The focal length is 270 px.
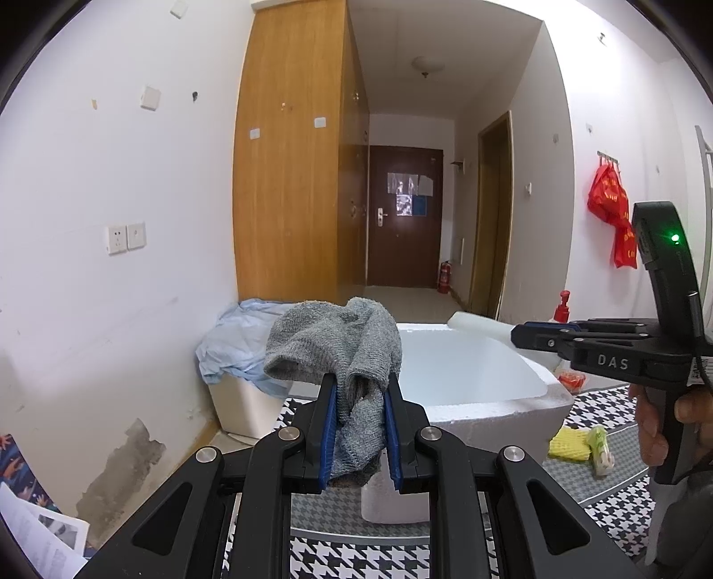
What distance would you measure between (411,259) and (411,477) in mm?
3929

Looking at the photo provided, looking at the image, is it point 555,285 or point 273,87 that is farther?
point 555,285

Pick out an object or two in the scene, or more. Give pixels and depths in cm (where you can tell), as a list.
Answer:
- blue-covered bin (241, 343): 111.5 cm
- yellow sponge (568, 446): 27.1 cm
- white foam box (490, 401)
- strip (477, 324): 22.3 cm
- crumpled grey towel (339, 343): 12.6 cm

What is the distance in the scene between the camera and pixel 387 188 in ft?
11.645

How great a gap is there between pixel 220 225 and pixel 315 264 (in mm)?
549

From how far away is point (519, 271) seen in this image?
177.2cm

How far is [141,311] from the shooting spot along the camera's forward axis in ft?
2.453

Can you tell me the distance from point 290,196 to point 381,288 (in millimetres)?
2665

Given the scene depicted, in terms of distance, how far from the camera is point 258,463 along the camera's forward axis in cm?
6.5

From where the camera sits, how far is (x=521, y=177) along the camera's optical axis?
1599mm

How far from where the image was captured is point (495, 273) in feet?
8.079

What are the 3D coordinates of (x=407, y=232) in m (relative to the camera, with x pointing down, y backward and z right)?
(-1.081, -3.727, 0.688)

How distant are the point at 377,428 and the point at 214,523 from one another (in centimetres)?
7.0

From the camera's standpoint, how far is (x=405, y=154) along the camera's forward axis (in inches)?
132.44

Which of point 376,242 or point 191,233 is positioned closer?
point 191,233

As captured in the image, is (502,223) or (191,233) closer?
(191,233)

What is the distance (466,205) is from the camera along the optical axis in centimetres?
297.8

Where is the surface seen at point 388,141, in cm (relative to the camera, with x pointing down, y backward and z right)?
(-236.4, -332.7, 41.6)
